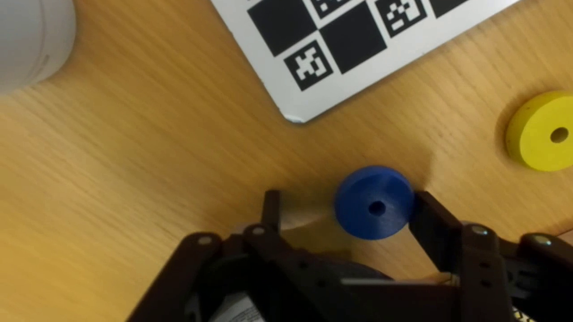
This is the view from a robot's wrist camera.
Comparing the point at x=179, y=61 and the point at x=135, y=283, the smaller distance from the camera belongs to the point at x=179, y=61.
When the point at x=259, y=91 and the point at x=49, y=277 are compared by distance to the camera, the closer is the point at x=259, y=91.
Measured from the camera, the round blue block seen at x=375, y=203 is 162 mm away.
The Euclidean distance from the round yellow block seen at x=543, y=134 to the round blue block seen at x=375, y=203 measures 78 mm.
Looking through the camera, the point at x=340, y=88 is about 140 mm away.
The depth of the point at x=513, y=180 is 162 mm.
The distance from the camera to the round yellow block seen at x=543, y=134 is 144 mm.
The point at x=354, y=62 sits 135 mm from the camera.
